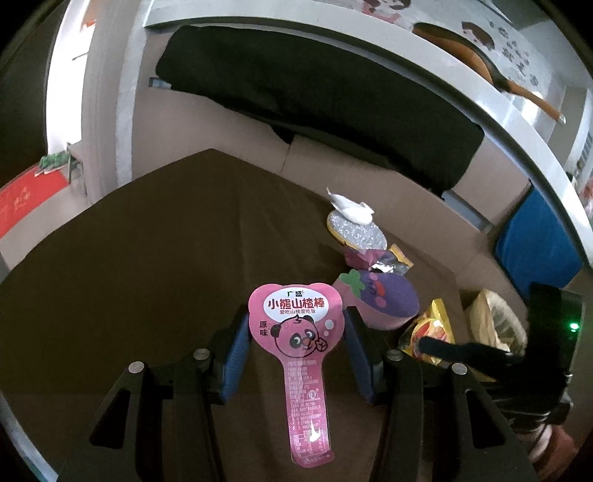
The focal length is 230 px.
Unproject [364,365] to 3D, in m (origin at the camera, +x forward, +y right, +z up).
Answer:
(0.077, 0.026, -0.044)

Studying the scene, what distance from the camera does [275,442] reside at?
12.3cm

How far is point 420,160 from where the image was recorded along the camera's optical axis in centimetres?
31.3

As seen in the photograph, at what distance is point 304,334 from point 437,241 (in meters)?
0.405

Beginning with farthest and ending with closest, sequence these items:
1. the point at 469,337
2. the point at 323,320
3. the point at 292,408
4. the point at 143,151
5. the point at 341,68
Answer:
the point at 143,151 > the point at 469,337 > the point at 341,68 > the point at 323,320 > the point at 292,408

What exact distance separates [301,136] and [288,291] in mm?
346

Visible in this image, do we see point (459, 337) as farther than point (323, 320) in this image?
Yes

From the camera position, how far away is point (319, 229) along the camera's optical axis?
33.5 cm

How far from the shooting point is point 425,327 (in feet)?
0.742

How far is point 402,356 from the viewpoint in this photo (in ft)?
0.245

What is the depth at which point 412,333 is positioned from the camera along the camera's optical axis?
0.704 feet

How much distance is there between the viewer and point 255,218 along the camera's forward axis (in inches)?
11.81

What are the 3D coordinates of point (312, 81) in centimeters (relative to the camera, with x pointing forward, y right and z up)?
(28.8, 2.5, 26.9)

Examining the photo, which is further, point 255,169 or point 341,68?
point 255,169

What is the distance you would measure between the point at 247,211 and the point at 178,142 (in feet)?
1.126

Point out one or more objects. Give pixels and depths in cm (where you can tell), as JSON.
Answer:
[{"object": "pink bear wrapper", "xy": [298, 334], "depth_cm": 10.4}, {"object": "purple eggplant sponge", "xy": [382, 297], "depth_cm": 22.8}, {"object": "brown worktop", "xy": [167, 241], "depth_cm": 21.9}, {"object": "crumpled foil wrapper", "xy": [378, 260], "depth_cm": 25.0}, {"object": "trash bag", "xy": [493, 323]}, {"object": "white tissue", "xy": [350, 208], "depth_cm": 34.7}]

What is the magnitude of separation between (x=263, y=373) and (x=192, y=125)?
0.508 meters

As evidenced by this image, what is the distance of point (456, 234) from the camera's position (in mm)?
370
